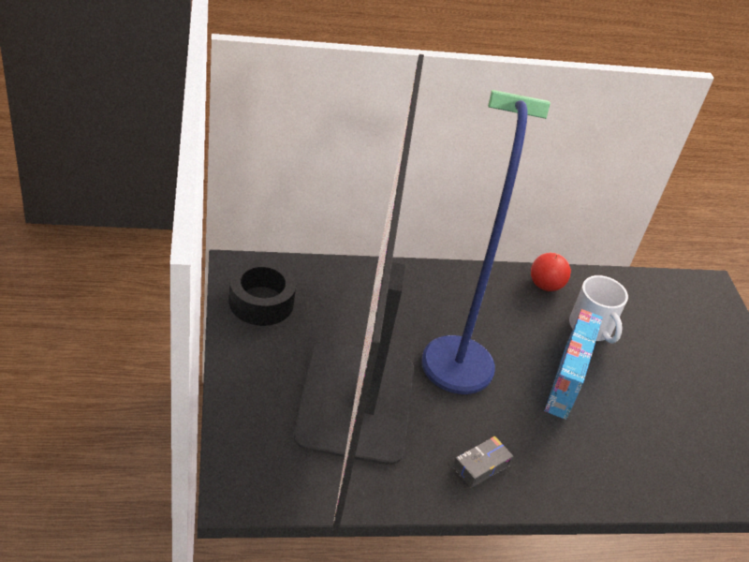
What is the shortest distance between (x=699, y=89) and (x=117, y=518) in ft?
5.25

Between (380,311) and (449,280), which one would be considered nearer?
(380,311)

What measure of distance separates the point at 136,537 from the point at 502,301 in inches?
40.68

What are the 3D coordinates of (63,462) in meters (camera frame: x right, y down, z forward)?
(-0.743, 0.432, 2.240)

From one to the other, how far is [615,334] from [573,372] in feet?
0.59

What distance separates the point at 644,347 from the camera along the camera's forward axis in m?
1.67

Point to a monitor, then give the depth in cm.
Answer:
[344,361], 153.2 cm

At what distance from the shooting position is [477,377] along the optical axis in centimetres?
153.7

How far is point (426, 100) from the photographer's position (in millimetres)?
1932

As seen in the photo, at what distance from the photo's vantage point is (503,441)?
1.47 meters

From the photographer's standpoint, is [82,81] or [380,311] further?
[82,81]

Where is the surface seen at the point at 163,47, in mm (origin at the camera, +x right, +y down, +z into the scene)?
(-552, -611, 2454)

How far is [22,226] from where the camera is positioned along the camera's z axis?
110.51 inches

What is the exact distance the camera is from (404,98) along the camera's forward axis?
1923 mm

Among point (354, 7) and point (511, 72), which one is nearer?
point (511, 72)

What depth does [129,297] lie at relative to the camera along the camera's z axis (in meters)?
2.66

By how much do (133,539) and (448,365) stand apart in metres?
0.99

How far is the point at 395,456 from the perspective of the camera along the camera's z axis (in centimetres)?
140.9
